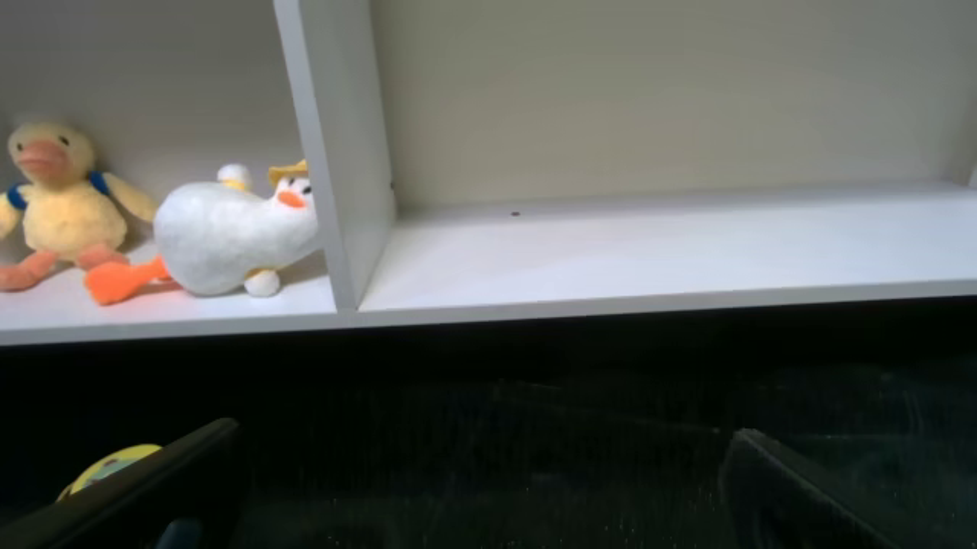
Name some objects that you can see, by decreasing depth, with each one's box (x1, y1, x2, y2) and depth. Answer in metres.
- yellow plush duck: [0, 124, 157, 291], 0.379 m
- yellow round object: [63, 444, 162, 497], 0.330 m
- white plush duck: [85, 160, 318, 305], 0.314 m

